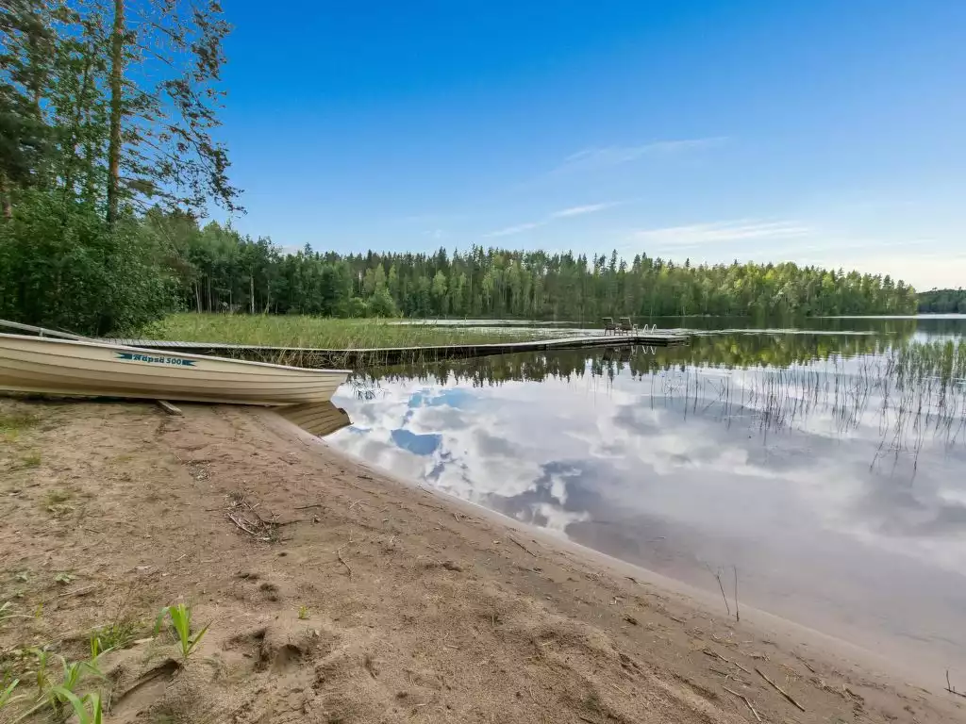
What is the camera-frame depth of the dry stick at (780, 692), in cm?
210.4
